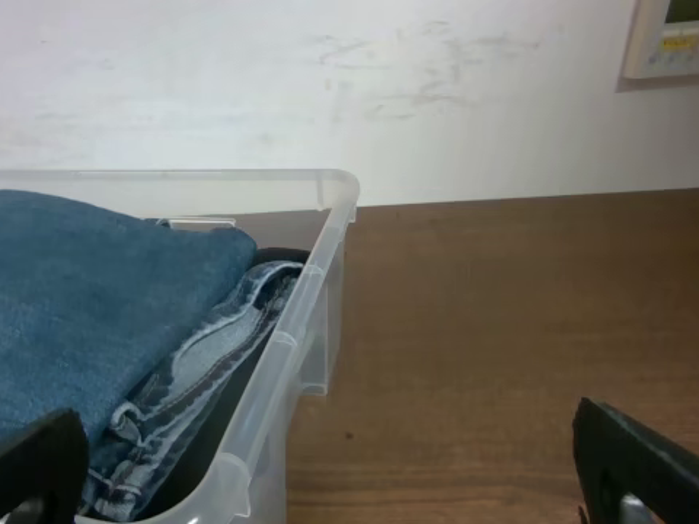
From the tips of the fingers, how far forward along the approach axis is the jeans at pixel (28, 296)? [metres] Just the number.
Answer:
0.143
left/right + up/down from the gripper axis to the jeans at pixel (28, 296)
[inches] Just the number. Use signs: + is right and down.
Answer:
[-5.8, 1.9]
